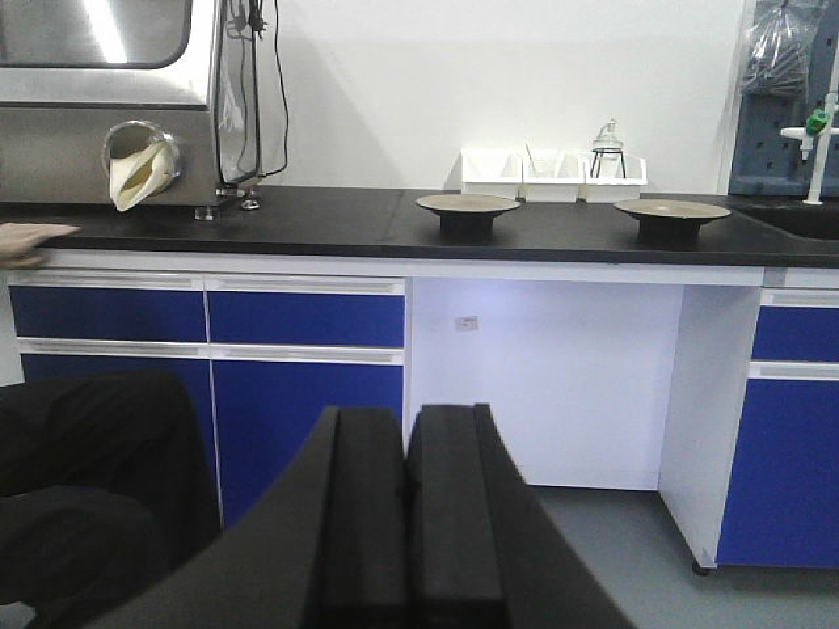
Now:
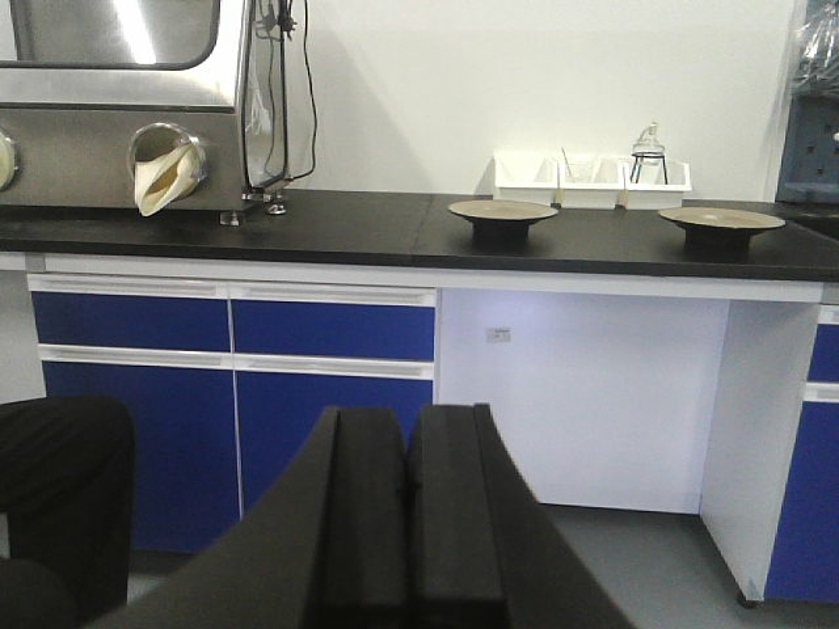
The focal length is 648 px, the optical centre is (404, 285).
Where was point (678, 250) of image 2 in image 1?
[633, 239]
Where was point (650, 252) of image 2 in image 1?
[609, 241]
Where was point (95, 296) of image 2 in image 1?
[72, 290]
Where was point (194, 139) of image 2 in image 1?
[168, 136]
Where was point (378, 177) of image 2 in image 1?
[349, 173]
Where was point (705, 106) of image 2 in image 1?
[660, 104]
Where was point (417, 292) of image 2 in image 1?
[387, 282]
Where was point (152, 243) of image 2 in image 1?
[129, 237]
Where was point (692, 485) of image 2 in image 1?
[651, 463]
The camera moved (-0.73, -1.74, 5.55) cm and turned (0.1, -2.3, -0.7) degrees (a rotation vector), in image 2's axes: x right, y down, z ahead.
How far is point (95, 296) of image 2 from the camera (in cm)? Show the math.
Same point in image 1: (72, 290)
Lens distortion: small
With the camera's turn undone = (72, 290) rotated by (-0.1, 2.3, 0.7) degrees = (104, 287)
Disparity in x = 104 - 95 = 9 px, too small to triangulate
Estimated depth ≈ 123.6 cm
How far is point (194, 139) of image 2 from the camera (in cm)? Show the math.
Same point in image 1: (168, 136)
Lens distortion: small
With the camera's turn undone = (168, 136) rotated by (-0.1, 2.3, 0.7) degrees = (199, 137)
Disparity in x = 199 - 194 = 5 px, too small to triangulate
Estimated depth ≈ 128.8 cm
